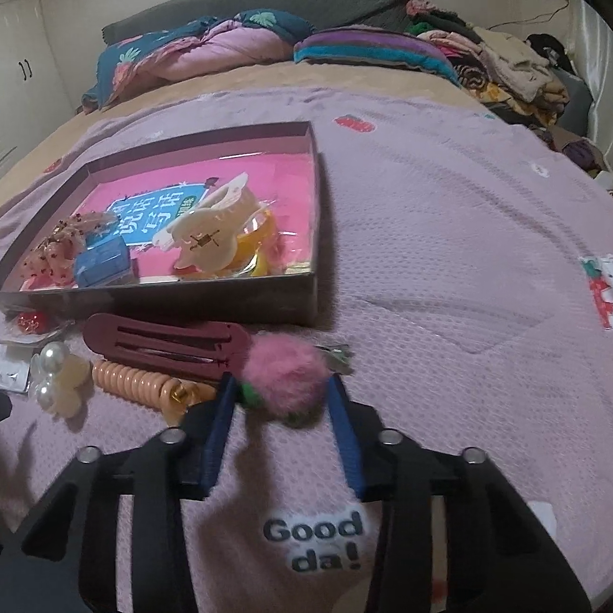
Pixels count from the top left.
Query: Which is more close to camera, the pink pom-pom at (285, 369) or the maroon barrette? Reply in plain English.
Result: The pink pom-pom is nearer the lens.
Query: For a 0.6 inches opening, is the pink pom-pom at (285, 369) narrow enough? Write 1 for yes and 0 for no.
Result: 0
